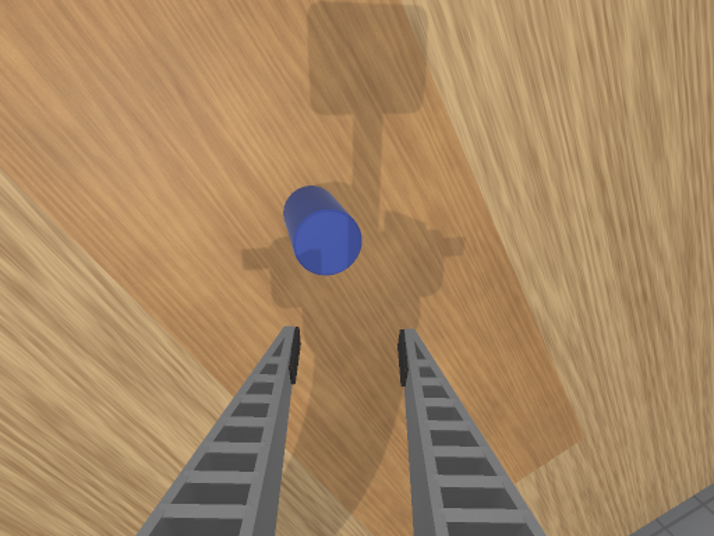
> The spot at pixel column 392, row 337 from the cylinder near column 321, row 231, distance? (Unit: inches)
They're about 4.8 inches apart.
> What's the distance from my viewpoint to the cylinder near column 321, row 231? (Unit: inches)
The cylinder near column 321, row 231 sits about 6.9 inches away.
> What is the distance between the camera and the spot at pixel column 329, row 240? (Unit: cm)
17.8 centimeters from the camera.
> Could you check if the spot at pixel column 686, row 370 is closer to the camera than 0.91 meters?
Yes.
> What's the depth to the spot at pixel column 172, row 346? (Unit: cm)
I'd say 23.9 centimeters.
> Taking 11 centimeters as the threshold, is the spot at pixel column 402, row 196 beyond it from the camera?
Yes.
